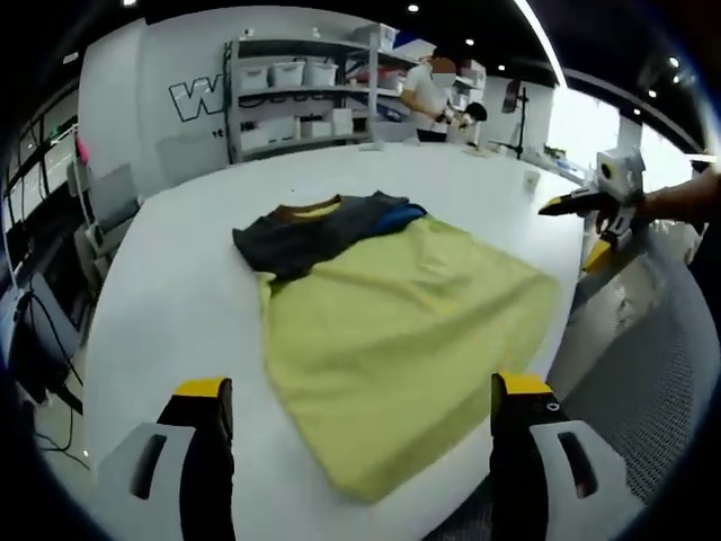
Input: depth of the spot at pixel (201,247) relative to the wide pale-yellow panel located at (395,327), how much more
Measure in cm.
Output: 12.3 cm
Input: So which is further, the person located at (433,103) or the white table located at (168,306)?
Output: the person
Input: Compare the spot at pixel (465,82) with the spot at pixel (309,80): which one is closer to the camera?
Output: the spot at pixel (309,80)
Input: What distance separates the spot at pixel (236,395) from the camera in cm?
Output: 15.7 cm
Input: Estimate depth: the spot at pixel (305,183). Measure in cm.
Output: 59.4 cm
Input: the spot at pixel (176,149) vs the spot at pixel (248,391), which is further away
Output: the spot at pixel (176,149)
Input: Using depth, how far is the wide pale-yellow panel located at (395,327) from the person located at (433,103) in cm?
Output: 186.2 cm
